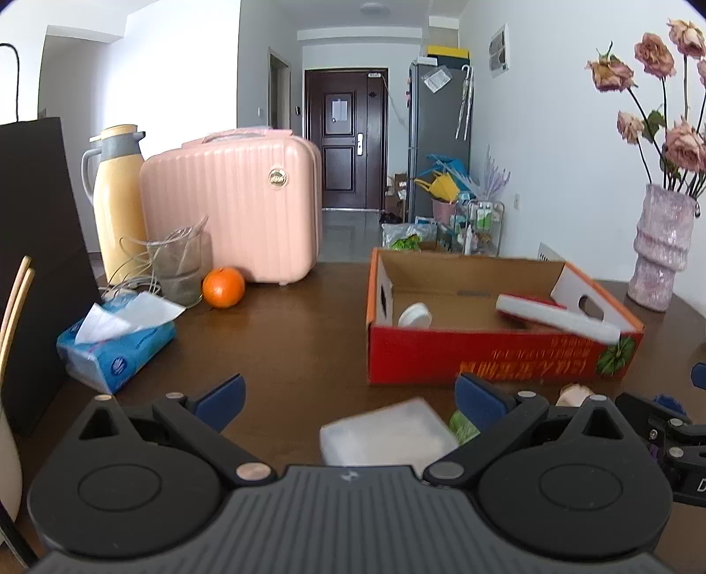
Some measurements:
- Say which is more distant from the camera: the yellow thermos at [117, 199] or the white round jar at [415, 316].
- the yellow thermos
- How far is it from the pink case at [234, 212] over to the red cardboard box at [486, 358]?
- roughly 40.3cm
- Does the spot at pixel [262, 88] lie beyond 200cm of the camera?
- yes
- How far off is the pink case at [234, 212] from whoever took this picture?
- roughly 47.4cm
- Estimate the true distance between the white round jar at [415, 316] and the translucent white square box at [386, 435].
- roughly 18.7cm
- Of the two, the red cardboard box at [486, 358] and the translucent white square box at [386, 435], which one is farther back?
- the red cardboard box
